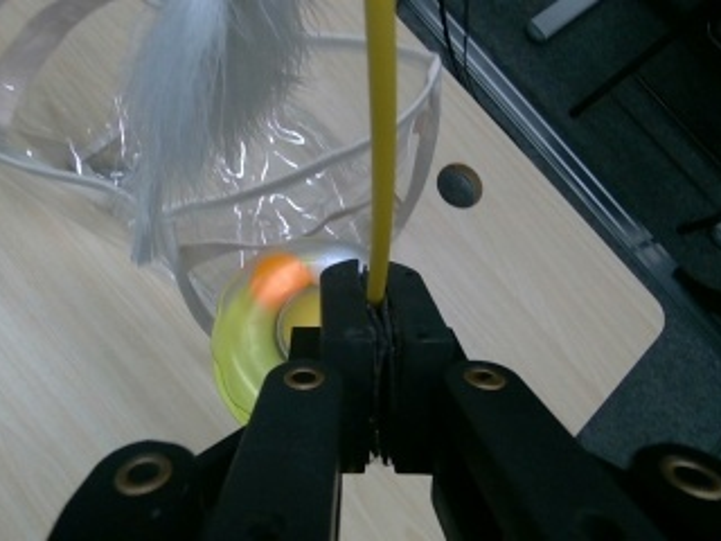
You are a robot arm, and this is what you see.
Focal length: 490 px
Q1. How far from the camera would you say the spot at pixel x=19, y=276 is? No need to be exact.
A1. Seen from the camera, the spot at pixel x=19, y=276 lies at a depth of 39 cm.

Q2. Please report the distance between the lens and the spot at pixel x=602, y=161. No need to be exact.
A2. From where the picture was taken, the spot at pixel x=602, y=161 is about 134 cm away.

Q3. In this image, is the spot at pixel x=704, y=143 over 300 cm away from the camera?
A3. no

Q4. If you measured from the camera, how much farther would the spot at pixel x=604, y=192 be than the spot at pixel x=512, y=273? No need to be exact.
A4. Along the depth axis, the spot at pixel x=604, y=192 lies beyond the spot at pixel x=512, y=273 by 83 cm.

Q5. i need the depth for the spot at pixel x=598, y=361
No need to be exact.
A5. The depth of the spot at pixel x=598, y=361 is 50 cm.

